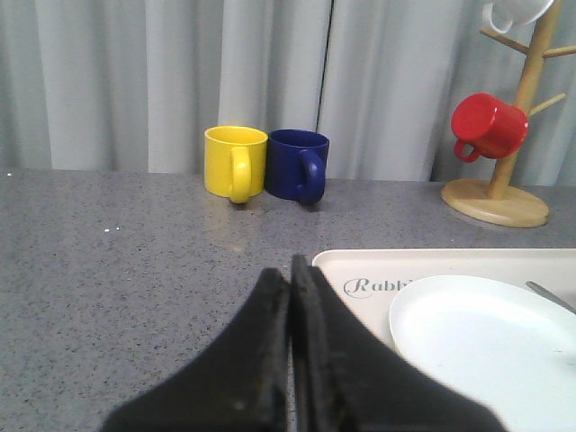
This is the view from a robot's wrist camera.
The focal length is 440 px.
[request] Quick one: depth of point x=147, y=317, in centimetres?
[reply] Depth: 37.5 centimetres.
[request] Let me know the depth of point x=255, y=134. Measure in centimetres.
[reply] Roughly 64.4 centimetres.
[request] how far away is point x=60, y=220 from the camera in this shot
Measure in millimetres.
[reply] About 513 millimetres.
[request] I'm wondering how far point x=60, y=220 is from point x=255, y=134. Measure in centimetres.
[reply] roughly 27.7 centimetres
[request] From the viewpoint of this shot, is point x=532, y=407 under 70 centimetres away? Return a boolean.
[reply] true
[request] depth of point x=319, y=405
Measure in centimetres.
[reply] It's roughly 7.4 centimetres from the lens.
